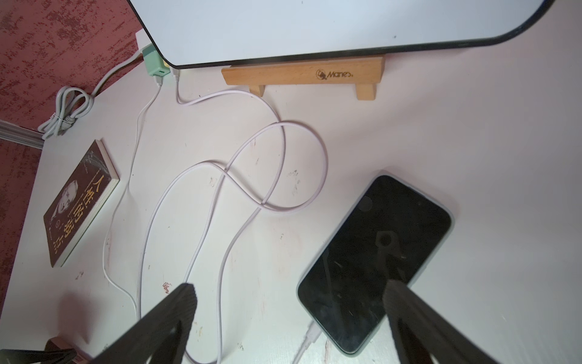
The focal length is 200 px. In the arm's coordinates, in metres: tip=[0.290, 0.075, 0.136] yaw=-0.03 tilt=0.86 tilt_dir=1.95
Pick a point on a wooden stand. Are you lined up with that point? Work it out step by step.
Wooden stand: at (360, 71)
Going straight down, the gripper lands at: (339, 271)
Gap right in the picture ≈ 0.041 m
Gap up in the picture ≈ 0.166 m
Picture right, in the arm's axes = (cos(yaw), sin(yaw)) = (cos(-0.03), sin(-0.03)) = (1.000, -0.030)
Picture up, in the arm's axes = (-sin(yaw), cos(yaw)) = (0.030, 1.000)
Move = gap right × picture right + gap up × picture up = 0.041 × (1.000, -0.030) + 0.166 × (0.030, 1.000) = (0.046, 0.165) m
Target = tip + move = (0.290, 0.075) + (0.046, 0.165) = (0.336, 0.240) m
Length of the move = √(0.046² + 0.165²) = 0.171 m
Lined up (within 0.02 m)? 0.171 ≥ 0.02, so no
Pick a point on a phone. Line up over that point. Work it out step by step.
Phone: at (395, 226)
Going straight down, the gripper lands at: (339, 271)
Gap right in the picture ≈ 0.054 m
Gap up in the picture ≈ 0.038 m
Picture right, in the arm's axes = (cos(yaw), sin(yaw)) = (cos(-0.03), sin(-0.03)) = (1.000, -0.030)
Picture up, in the arm's axes = (-sin(yaw), cos(yaw)) = (0.030, 1.000)
Move = gap right × picture right + gap up × picture up = 0.054 × (1.000, -0.030) + 0.038 × (0.030, 1.000) = (0.055, 0.036) m
Target = tip + move = (0.290, 0.075) + (0.055, 0.036) = (0.345, 0.111) m
Length of the move = √(0.055² + 0.036²) = 0.066 m
Lined up before the move (within 0.02 m)? 0.066 ≥ 0.02, so no
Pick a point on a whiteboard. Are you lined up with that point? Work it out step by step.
Whiteboard: at (213, 32)
Going straight down, the gripper lands at: (339, 271)
Gap right in the picture ≈ -0.121 m
Gap up in the picture ≈ 0.255 m
Picture right, in the arm's axes = (cos(yaw), sin(yaw)) = (cos(-0.03), sin(-0.03)) = (1.000, -0.030)
Picture up, in the arm's axes = (-sin(yaw), cos(yaw)) = (0.030, 1.000)
Move = gap right × picture right + gap up × picture up = -0.121 × (1.000, -0.030) + 0.255 × (0.030, 1.000) = (-0.113, 0.259) m
Target = tip + move = (0.290, 0.075) + (-0.113, 0.259) = (0.177, 0.334) m
Length of the move = √((-0.113)² + 0.259²) = 0.283 m
Lined up (within 0.02 m)? 0.283 ≥ 0.02, so no
